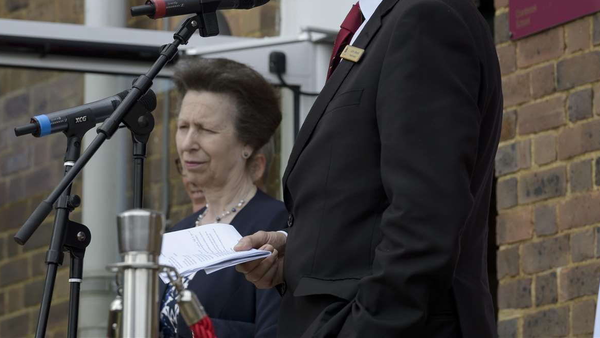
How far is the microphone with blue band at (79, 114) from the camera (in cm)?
657.8
